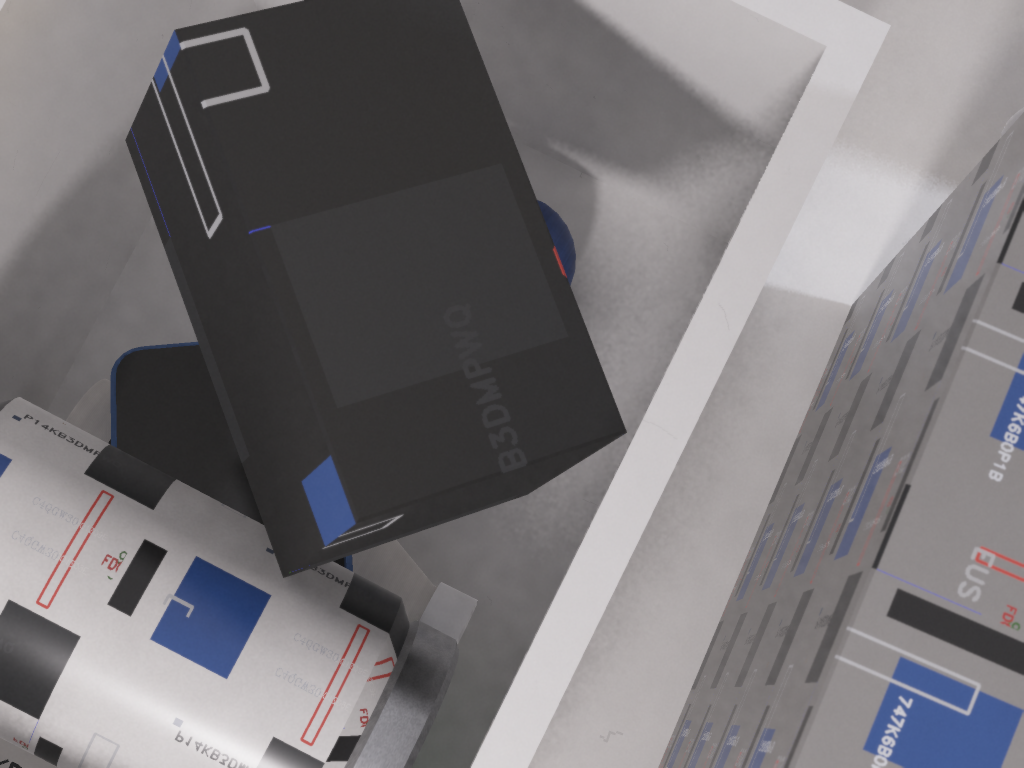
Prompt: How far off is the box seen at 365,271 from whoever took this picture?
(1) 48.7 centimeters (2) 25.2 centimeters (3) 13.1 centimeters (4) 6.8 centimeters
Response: 1

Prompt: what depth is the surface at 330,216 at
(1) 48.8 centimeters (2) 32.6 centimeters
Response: 1

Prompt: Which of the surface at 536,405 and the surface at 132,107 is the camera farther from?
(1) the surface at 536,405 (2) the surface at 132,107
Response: 2

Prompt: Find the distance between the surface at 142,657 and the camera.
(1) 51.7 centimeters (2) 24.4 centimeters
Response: 1

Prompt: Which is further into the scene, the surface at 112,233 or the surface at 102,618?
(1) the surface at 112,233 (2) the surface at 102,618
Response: 1

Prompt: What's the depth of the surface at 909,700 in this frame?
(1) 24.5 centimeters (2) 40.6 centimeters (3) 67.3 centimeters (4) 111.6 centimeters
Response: 2

